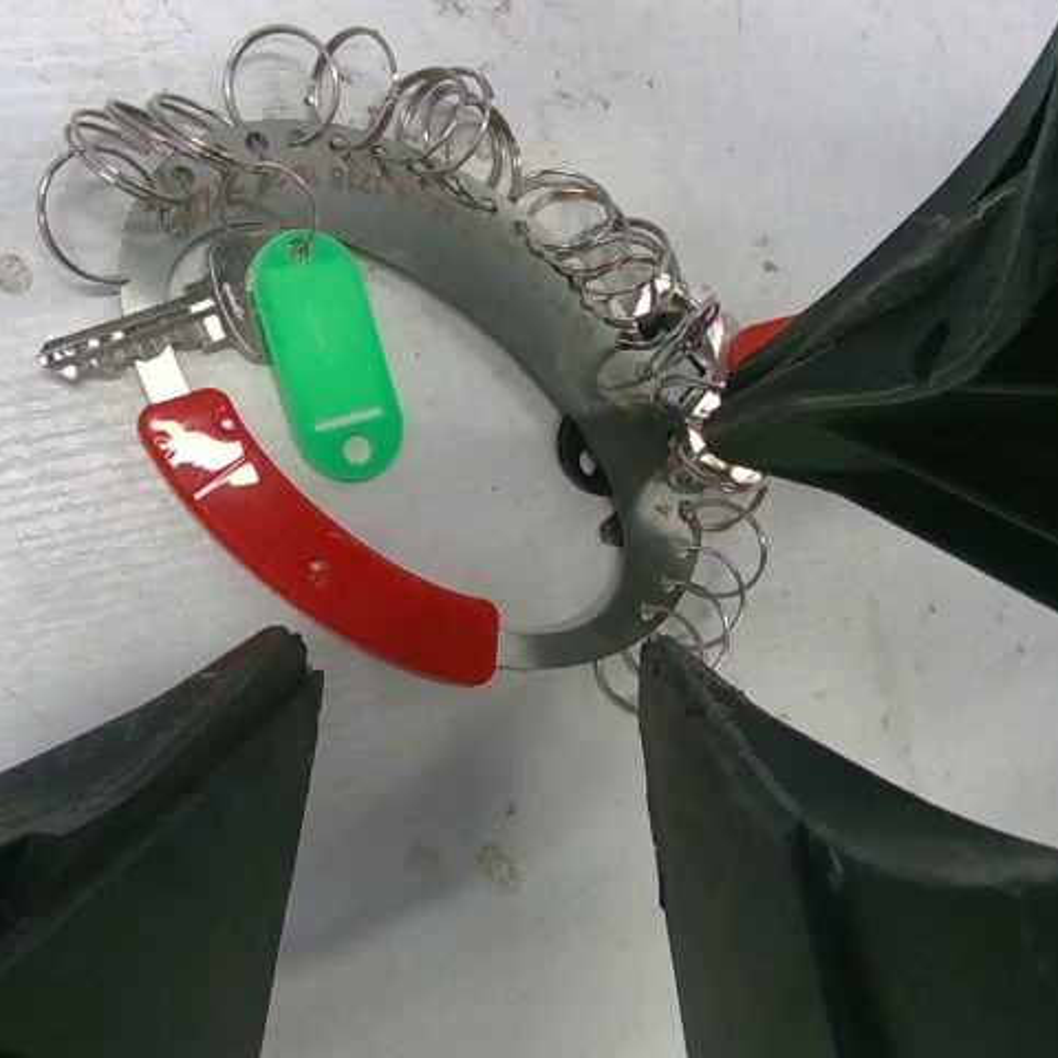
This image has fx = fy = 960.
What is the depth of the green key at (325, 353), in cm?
18.4
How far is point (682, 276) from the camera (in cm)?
22.2
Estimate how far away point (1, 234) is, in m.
0.17
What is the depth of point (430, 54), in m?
0.20
